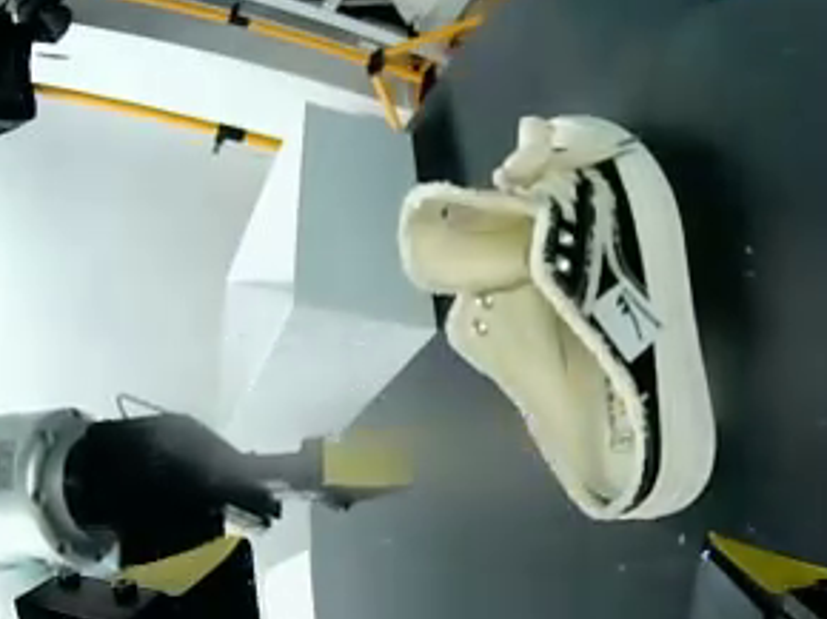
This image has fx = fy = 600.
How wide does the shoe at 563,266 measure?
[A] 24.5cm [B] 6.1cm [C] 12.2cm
C
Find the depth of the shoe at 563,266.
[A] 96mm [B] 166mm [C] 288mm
C
